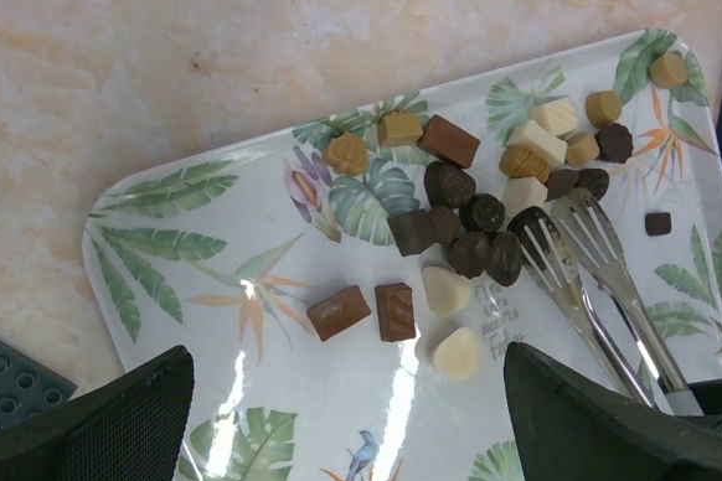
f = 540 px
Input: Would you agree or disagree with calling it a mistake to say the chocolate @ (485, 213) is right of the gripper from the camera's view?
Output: disagree
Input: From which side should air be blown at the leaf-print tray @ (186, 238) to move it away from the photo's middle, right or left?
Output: right
